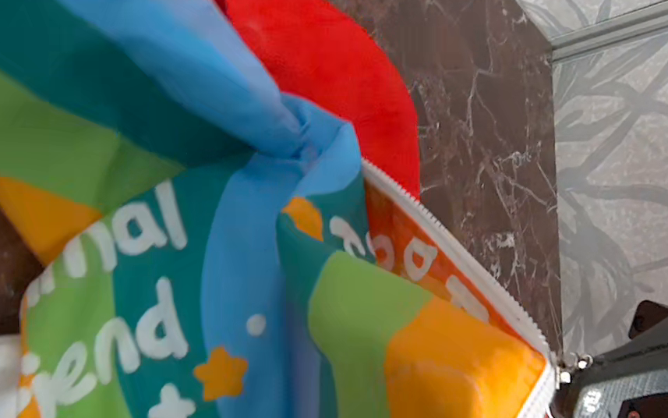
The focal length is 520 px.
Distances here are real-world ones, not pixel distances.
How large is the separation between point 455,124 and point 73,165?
1.298 feet

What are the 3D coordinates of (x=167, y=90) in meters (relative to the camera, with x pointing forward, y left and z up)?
(0.269, 0.073, 0.050)

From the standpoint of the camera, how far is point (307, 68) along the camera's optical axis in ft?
1.235

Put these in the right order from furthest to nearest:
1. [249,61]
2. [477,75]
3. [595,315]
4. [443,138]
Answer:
[595,315] → [477,75] → [443,138] → [249,61]

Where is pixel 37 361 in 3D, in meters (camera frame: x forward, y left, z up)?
(0.233, 0.112, -0.057)

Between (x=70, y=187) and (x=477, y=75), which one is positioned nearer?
(x=70, y=187)

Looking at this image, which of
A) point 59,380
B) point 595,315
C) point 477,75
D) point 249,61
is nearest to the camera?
point 59,380

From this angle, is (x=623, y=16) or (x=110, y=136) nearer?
(x=110, y=136)

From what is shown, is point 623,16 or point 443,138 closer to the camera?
point 443,138

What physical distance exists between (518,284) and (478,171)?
154mm

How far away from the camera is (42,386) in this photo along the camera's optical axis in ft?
0.753

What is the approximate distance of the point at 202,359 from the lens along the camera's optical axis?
8.39 inches

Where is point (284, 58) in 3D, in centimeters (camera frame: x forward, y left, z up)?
(36.4, 2.7, 9.1)

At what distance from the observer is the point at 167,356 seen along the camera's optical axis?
21.9cm

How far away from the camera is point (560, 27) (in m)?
0.841

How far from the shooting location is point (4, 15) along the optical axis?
0.798 ft

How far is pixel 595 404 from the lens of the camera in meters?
0.163

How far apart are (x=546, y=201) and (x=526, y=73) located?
0.577ft

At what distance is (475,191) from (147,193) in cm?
39.8

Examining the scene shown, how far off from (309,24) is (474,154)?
274 mm

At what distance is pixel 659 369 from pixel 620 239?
2.243 ft

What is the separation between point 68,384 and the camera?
227 millimetres

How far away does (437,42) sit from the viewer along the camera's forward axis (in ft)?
1.815
